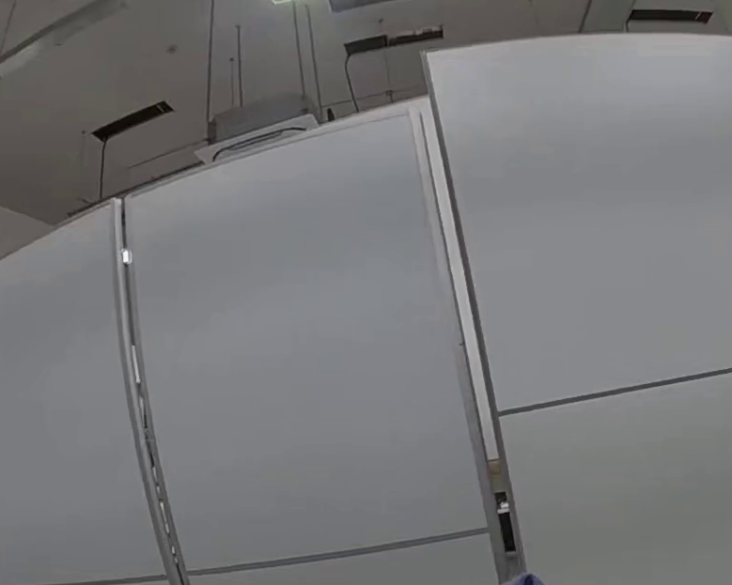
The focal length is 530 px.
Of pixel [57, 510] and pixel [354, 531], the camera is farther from pixel [57, 510].
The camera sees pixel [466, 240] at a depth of 1.4 m.
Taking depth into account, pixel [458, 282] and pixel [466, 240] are 0.1 m apart.
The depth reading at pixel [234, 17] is 5.6 m.
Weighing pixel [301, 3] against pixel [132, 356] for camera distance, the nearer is pixel [132, 356].
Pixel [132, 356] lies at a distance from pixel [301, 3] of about 5.3 m.
